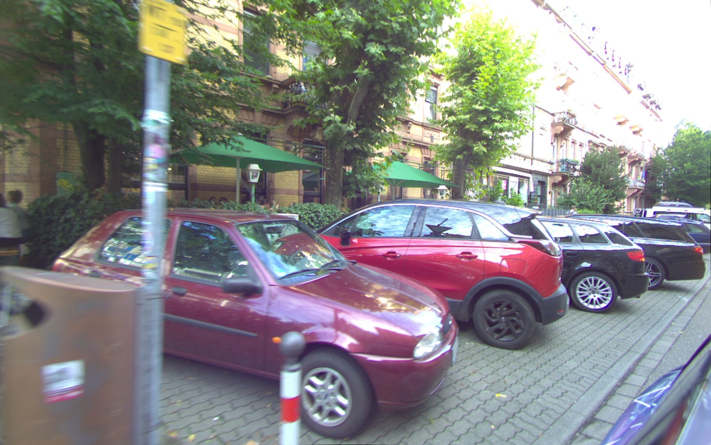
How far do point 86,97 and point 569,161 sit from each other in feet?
102

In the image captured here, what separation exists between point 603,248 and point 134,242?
635cm

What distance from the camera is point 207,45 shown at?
124 cm

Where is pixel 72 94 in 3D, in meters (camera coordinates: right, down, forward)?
(-3.09, -1.32, 4.08)

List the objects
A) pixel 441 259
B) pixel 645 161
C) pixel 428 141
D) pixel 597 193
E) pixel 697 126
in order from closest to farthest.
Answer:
pixel 441 259
pixel 428 141
pixel 597 193
pixel 697 126
pixel 645 161

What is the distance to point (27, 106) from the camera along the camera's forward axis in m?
4.57

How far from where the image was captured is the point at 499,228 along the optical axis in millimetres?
4125

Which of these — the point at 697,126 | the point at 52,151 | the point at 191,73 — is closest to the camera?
the point at 191,73

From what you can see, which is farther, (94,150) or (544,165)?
(544,165)

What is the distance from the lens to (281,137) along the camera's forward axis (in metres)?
12.7

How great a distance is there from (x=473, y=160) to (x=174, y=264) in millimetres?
12841

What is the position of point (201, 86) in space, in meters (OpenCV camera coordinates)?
(-0.52, -0.44, 1.27)

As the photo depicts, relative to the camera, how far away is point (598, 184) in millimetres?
26604

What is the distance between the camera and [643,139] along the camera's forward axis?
48.9 m

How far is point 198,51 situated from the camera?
1.25 meters

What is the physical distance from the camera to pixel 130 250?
350 centimetres

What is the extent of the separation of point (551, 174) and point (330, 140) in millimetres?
24628

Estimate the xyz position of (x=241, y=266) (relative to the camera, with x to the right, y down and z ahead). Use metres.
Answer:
(-1.14, 0.48, 3.87)

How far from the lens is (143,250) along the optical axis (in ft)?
11.6

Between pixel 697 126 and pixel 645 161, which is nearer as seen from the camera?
pixel 697 126

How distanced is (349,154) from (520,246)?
23.9ft

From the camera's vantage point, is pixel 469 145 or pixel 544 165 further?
pixel 544 165

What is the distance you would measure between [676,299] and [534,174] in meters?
20.9
